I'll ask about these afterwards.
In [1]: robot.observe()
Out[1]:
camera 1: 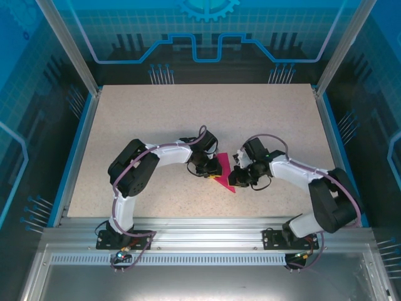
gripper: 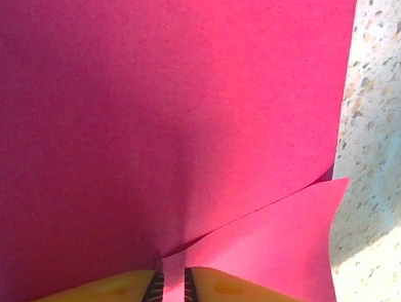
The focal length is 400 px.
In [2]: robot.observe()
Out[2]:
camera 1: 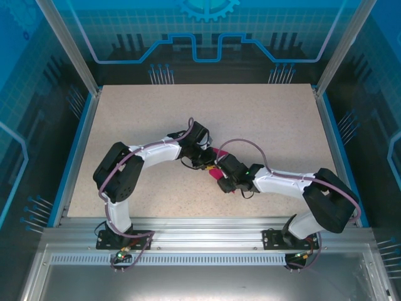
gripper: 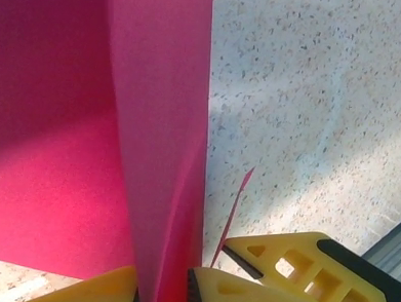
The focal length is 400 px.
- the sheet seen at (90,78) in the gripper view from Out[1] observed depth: 6.0 cm
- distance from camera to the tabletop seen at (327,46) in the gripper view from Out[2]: 20.4 cm
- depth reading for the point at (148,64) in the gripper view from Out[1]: 6.5 cm
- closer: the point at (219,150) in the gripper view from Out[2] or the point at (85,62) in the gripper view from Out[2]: The point at (85,62) in the gripper view from Out[2]
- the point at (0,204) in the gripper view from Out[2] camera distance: 11.0 cm
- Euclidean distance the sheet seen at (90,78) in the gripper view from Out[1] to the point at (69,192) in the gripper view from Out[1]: 2.0 cm
